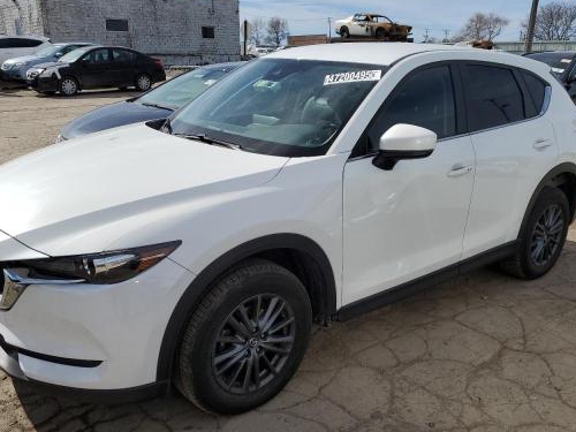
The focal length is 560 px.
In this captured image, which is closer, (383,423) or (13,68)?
(383,423)

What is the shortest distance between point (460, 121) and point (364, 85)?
2.51 feet

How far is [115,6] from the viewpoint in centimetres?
3805

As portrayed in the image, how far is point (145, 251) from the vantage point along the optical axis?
2.19m

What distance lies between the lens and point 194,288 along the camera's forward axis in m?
2.30

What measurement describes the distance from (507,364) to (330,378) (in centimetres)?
105

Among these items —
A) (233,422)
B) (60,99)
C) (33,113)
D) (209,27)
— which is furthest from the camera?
(209,27)

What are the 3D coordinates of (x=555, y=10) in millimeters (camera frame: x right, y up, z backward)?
(36481, 27915, -76964)

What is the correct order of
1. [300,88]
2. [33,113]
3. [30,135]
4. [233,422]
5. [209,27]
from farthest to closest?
[209,27]
[33,113]
[30,135]
[300,88]
[233,422]

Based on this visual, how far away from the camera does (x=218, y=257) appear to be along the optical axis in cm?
237

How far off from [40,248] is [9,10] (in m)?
44.0

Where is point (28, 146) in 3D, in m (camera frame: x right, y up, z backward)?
(-4.42, 1.17, -9.52)

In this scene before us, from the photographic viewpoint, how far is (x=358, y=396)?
2.90 m

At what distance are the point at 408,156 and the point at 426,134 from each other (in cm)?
14

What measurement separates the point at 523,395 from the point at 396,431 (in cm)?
79

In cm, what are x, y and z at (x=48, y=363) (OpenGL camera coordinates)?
(-96, -60, -224)

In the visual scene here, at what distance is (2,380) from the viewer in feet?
9.76

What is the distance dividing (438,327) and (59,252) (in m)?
2.46

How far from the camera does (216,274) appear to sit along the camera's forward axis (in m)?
2.37

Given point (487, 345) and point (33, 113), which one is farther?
point (33, 113)

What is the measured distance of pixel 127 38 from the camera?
128ft

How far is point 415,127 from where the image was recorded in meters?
2.84

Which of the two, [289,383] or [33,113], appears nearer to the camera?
[289,383]
